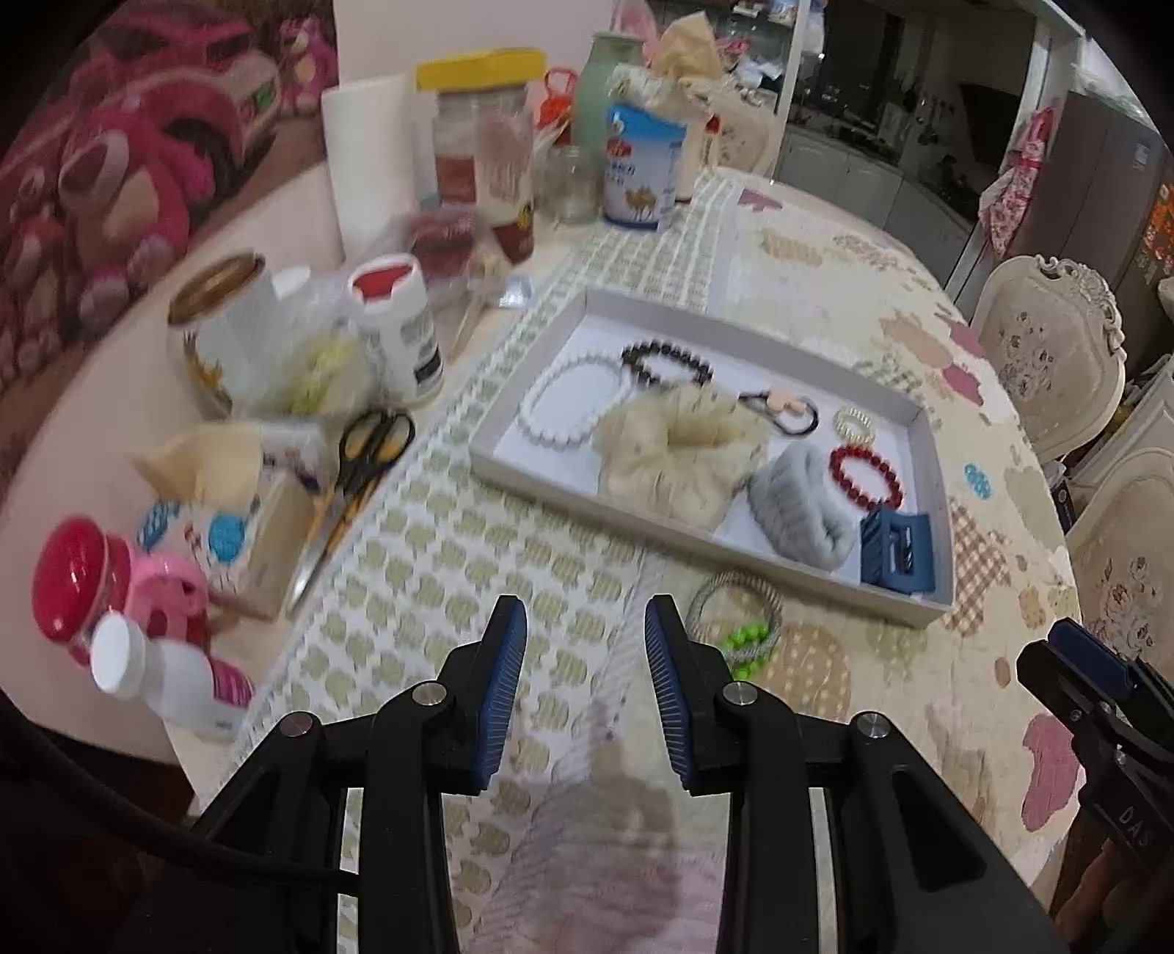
width of the cream scrunchie? -> 4.0 inches
From where this photo was taken, how far away is the yellow-lidded jar? -> 12.9 inches
Which one is farther, camera-wise: the tissue box or the white tray? -> The white tray
Tell me how far into the scene the cream scrunchie sits, measured from the camera. -> 10.7 inches
